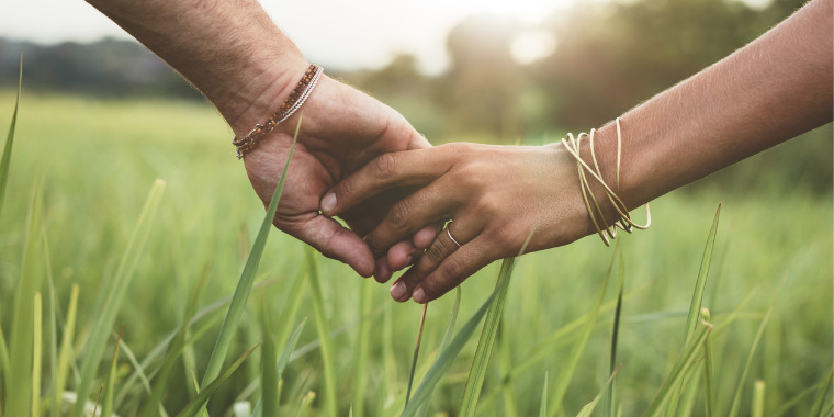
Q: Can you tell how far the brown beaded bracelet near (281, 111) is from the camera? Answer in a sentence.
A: In camera coordinates, the brown beaded bracelet near (281, 111) has a depth of 46.1 cm.
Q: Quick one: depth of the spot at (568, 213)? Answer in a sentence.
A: The spot at (568, 213) appears at a camera distance of 44.0 cm.
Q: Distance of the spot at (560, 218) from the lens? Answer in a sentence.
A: The range from the camera to the spot at (560, 218) is 44.0 cm.
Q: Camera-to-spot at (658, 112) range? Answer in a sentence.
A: The distance from the camera to the spot at (658, 112) comes out to 43.3 cm.
